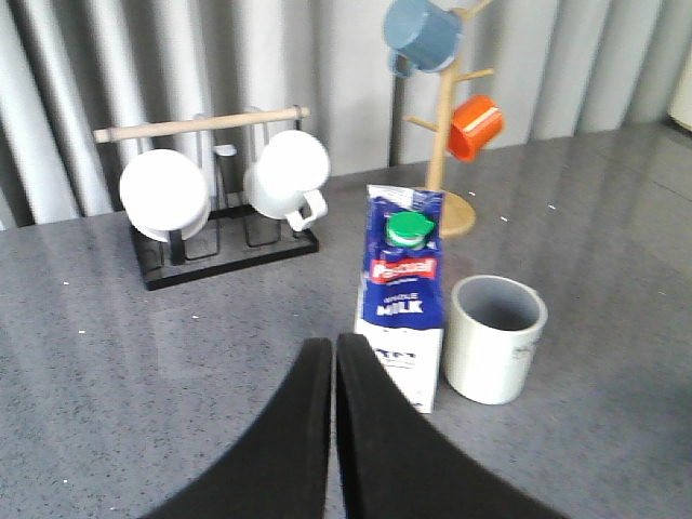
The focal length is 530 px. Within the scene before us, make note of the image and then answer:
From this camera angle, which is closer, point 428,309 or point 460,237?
point 428,309

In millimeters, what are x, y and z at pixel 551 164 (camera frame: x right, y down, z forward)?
(363, -125, 941)

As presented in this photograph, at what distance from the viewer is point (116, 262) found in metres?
0.67

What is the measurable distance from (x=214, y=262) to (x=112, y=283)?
4.72 inches

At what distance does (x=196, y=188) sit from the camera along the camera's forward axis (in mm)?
565

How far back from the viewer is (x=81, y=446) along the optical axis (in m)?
0.46

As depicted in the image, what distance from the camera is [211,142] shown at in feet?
2.38

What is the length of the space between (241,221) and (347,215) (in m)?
0.16

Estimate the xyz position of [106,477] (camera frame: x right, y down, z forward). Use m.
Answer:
(-0.196, 0.198, 0.438)

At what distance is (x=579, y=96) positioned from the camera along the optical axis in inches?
40.03

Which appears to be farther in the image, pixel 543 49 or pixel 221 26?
pixel 543 49

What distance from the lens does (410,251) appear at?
41.8 cm

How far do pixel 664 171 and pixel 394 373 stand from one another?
2.340ft

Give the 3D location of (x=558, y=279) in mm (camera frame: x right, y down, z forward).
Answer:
(269, 56, 676)

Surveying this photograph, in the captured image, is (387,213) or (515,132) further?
(515,132)

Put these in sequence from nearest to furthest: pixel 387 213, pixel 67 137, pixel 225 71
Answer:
pixel 387 213
pixel 67 137
pixel 225 71

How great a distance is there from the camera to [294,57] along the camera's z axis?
2.485 feet

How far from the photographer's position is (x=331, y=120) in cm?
85.2

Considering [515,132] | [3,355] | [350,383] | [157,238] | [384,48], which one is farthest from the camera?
[515,132]

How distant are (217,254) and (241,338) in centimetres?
15.0

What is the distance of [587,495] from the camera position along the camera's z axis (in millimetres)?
436

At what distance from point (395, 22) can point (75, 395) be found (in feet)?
1.73

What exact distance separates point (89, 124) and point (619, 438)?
0.71 metres
